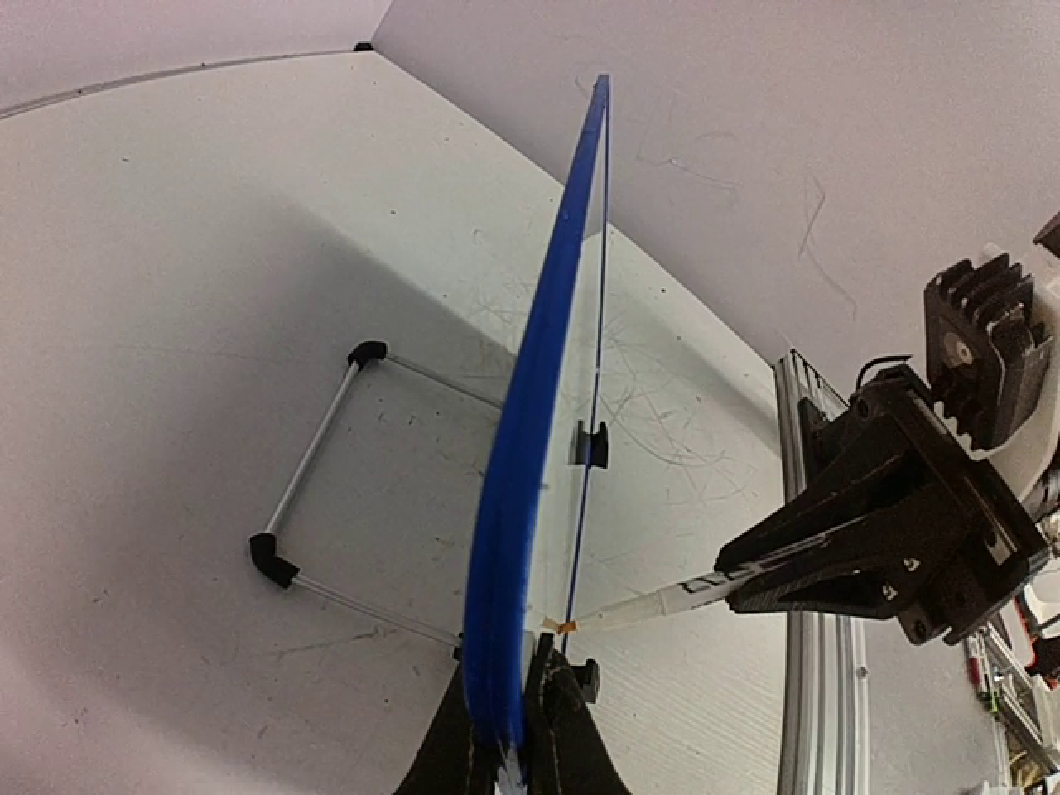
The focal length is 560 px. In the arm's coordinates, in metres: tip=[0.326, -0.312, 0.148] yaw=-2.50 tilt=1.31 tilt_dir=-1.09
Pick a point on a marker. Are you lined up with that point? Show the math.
Marker: pixel (689, 595)
Where the gripper would land if lowered vertically: (323, 754)
Gap right in the picture ≈ 0.080 m
Gap up in the picture ≈ 0.044 m
Picture right, in the arm's axes = (cos(yaw), sin(yaw)) = (cos(-2.50), sin(-2.50)) = (-0.801, -0.598)
Picture up, in the arm's axes = (-sin(yaw), cos(yaw)) = (0.598, -0.801)
Move = gap right * picture right + gap up * picture up = 0.080 * (-0.801, -0.598) + 0.044 * (0.598, -0.801) = (-0.038, -0.083) m
Target = tip + move = (0.326, -0.312) + (-0.038, -0.083) = (0.288, -0.395) m
Distance to move = sqrt((-0.038)^2 + (-0.083)^2) = 0.091 m
Lined up (within 0.02 m)? 0.091 >= 0.02, so no
